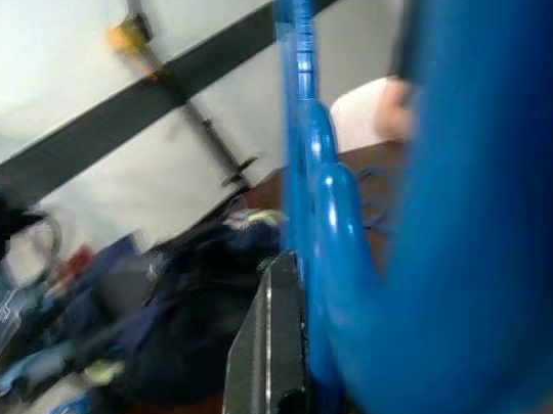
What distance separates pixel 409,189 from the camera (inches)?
1.8 inches
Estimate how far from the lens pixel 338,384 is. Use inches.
2.5 inches
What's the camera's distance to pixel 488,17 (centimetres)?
6.4 centimetres
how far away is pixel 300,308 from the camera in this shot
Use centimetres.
7.8 centimetres
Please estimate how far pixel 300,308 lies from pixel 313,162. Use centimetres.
2.7 centimetres
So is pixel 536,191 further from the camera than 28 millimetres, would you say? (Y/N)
Y
